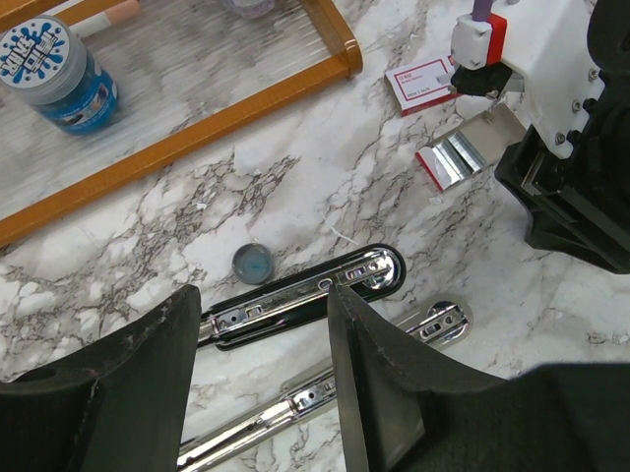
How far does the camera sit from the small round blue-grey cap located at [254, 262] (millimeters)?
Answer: 329mm
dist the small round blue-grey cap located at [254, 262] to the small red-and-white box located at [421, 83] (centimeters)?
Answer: 20.3cm
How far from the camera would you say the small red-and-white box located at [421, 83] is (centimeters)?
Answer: 36.2cm
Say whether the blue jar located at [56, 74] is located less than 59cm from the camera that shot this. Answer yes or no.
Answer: yes
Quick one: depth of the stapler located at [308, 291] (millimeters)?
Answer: 312mm
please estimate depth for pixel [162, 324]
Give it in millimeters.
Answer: 100mm
